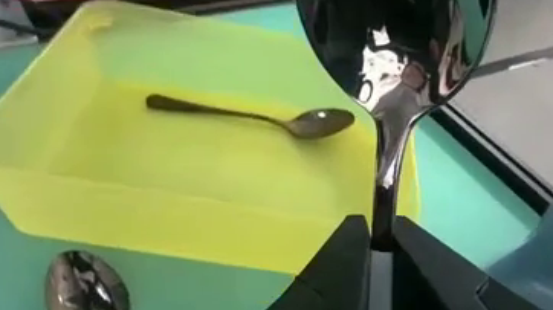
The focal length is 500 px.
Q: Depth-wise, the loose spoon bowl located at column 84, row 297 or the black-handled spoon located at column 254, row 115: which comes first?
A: the loose spoon bowl
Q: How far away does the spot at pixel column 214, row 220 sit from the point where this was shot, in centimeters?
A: approx. 28.3 cm
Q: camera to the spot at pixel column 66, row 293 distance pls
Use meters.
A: approx. 0.275 m
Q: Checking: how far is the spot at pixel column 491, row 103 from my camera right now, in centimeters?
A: approx. 192.7 cm
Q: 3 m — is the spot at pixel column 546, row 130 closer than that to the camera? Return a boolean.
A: true
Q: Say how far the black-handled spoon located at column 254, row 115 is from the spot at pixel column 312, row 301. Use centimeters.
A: approx. 35.0 cm
